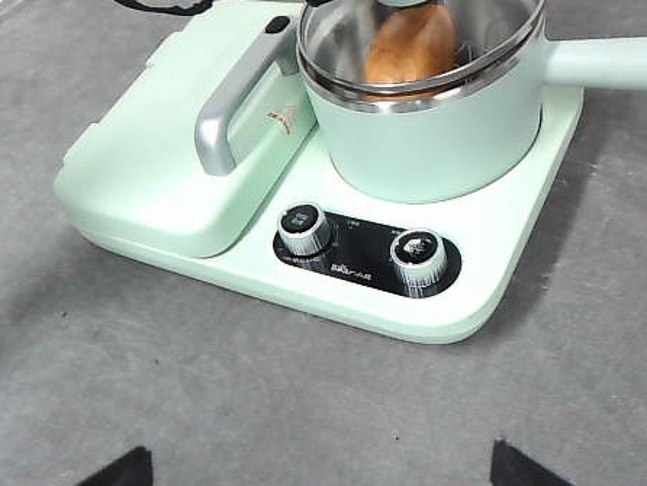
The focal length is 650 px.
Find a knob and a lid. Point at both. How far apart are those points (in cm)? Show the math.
Knob: at (303, 228), depth: about 43.5 cm
Lid: at (493, 0), depth: about 42.6 cm
Gap in the image plane: about 19.1 cm
Depth gap = 43.5 - 42.6 = 0.9 cm
Straight-line distance = sqrt(gap in the image plane^2 + depth gap^2) = sqrt(19.1^2 + 0.9^2) = 19.1 cm
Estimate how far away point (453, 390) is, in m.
0.422
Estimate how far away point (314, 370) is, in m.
0.457
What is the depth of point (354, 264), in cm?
43.0
